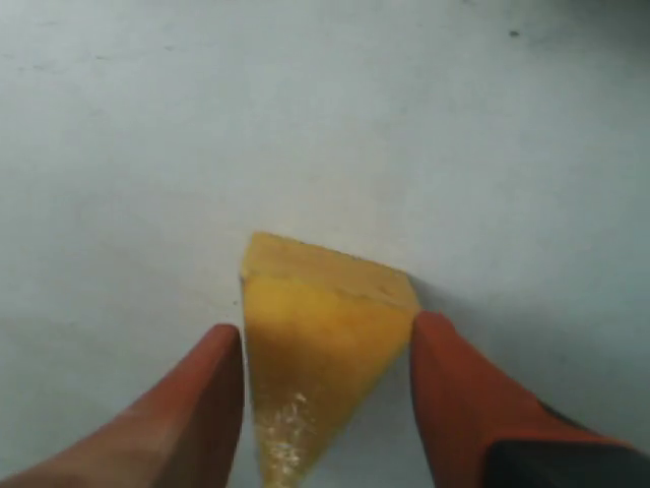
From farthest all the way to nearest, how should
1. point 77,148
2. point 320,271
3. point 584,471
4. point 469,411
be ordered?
point 77,148 → point 320,271 → point 469,411 → point 584,471

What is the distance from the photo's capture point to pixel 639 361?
0.16m

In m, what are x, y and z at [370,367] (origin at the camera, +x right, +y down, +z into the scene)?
(0.012, 0.037, 0.129)

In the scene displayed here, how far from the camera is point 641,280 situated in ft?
0.52

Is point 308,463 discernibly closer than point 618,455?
No

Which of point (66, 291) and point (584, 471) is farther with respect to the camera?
point (66, 291)

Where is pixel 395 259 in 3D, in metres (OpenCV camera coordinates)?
(0.023, 0.012, 0.161)

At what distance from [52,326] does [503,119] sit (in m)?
0.16

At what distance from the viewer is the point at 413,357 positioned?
0.12 m

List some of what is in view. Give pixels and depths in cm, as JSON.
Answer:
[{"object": "yellow cheese", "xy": [325, 340], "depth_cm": 12.7}]

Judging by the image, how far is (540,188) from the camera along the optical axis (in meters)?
0.15

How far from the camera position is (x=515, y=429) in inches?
2.84

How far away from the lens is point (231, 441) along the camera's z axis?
108mm

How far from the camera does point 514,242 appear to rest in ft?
0.52

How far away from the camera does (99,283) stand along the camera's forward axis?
0.17 meters

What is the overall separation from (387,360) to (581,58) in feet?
0.34

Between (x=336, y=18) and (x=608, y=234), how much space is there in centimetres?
10.6
